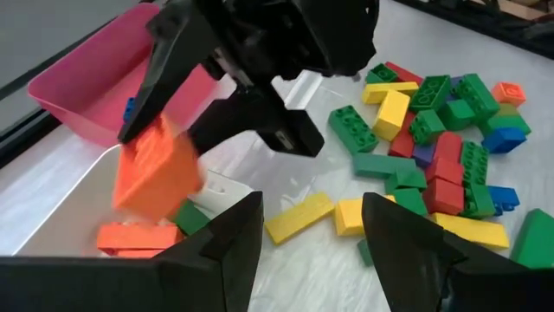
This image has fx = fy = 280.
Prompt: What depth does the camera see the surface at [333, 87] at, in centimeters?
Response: Roughly 41.1 cm from the viewpoint.

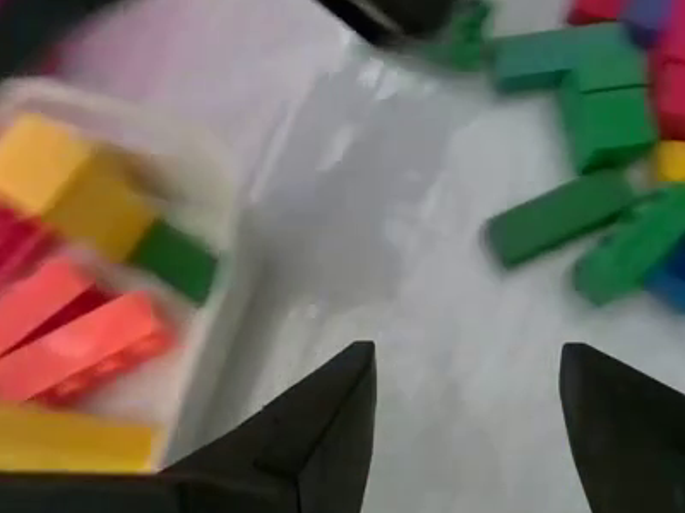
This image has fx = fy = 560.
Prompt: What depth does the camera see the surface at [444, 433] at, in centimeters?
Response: Roughly 24.4 cm from the viewpoint.

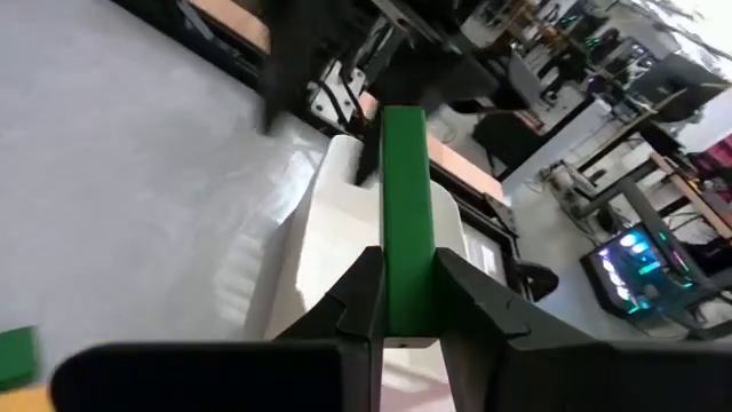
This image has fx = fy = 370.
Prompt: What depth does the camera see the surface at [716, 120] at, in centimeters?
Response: Roughly 307.9 cm from the viewpoint.

